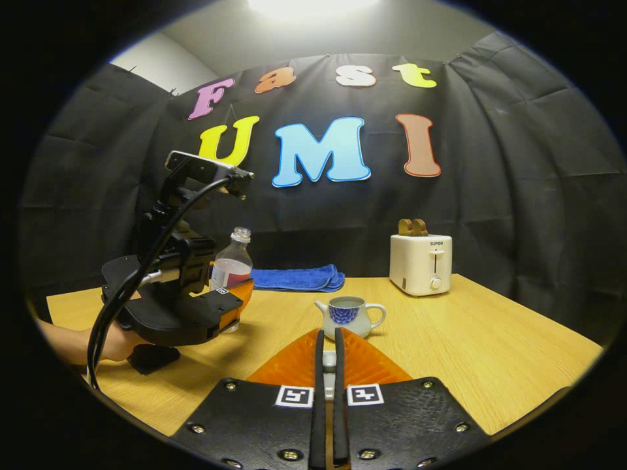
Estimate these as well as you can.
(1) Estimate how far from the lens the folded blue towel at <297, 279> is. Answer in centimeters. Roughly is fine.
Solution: ~61 cm
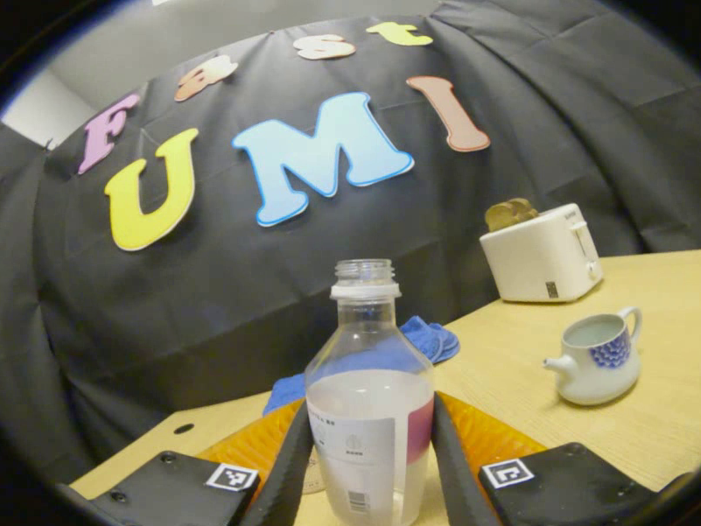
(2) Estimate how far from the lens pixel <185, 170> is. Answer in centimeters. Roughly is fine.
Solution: ~62 cm
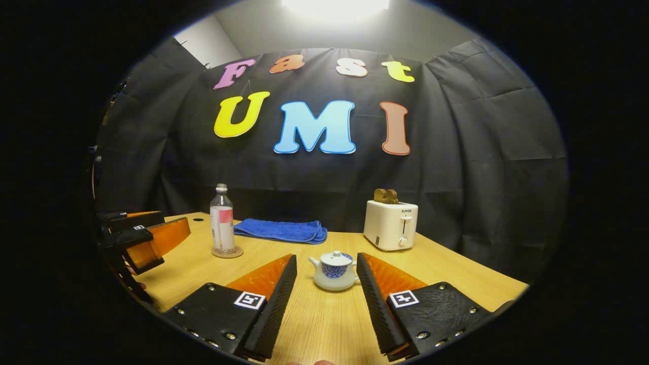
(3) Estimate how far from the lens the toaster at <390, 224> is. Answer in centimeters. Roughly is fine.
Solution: ~44 cm
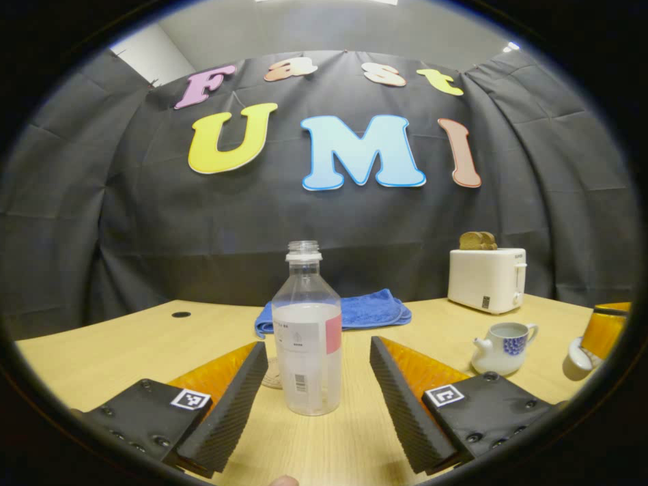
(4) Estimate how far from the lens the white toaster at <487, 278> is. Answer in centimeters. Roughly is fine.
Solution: ~43 cm
